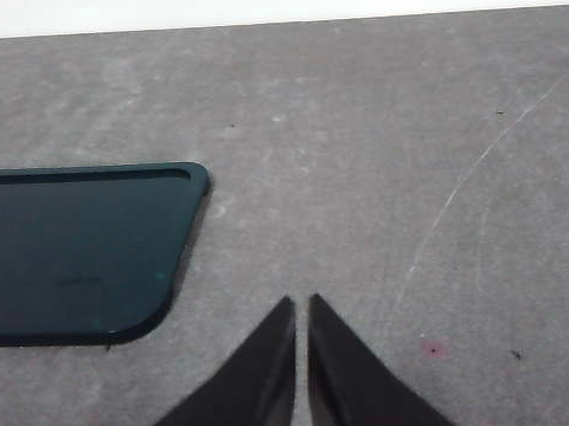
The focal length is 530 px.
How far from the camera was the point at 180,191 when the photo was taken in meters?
0.376

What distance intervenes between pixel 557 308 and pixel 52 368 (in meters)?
0.247

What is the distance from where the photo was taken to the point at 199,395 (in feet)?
0.270

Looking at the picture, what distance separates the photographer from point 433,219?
330 millimetres

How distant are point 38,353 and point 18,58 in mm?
488

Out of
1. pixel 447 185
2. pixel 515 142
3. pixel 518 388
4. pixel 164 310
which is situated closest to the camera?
pixel 518 388

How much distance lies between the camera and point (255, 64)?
0.566m

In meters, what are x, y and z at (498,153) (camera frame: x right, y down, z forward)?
(0.156, -0.044, 0.385)

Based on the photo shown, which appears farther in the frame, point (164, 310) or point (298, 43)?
point (298, 43)

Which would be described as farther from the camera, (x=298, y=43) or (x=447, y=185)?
(x=298, y=43)

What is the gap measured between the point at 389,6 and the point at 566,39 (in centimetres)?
20.4

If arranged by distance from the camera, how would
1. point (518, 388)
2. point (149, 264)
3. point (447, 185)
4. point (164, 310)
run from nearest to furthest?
point (518, 388) < point (164, 310) < point (149, 264) < point (447, 185)

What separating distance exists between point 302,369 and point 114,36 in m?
0.572

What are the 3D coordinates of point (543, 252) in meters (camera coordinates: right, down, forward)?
(0.145, 0.022, 0.297)

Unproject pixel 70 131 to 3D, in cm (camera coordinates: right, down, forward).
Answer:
(-18.6, -7.1, 47.0)

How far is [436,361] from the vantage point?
0.247 metres

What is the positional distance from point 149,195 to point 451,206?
0.666ft

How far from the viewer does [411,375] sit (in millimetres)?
242

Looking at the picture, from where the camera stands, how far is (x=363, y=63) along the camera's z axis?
54.5cm

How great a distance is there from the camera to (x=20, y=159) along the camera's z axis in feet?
1.432

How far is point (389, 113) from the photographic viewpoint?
45.0cm

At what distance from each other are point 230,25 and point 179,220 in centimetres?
41.4

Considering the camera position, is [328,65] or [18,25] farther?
[18,25]
